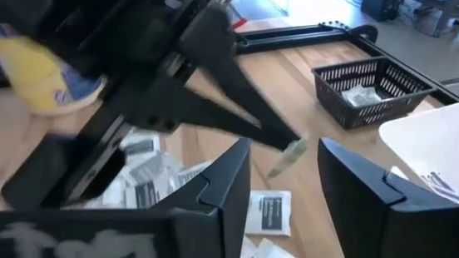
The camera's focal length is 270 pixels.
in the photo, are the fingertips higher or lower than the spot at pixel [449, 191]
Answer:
higher
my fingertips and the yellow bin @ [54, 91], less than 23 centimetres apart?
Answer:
no
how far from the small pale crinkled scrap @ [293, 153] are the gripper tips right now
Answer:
2.9 centimetres
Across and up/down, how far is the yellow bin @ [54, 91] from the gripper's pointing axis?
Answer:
left by 30.0 centimetres and down by 5.5 centimetres
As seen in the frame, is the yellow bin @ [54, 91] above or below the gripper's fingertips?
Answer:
above
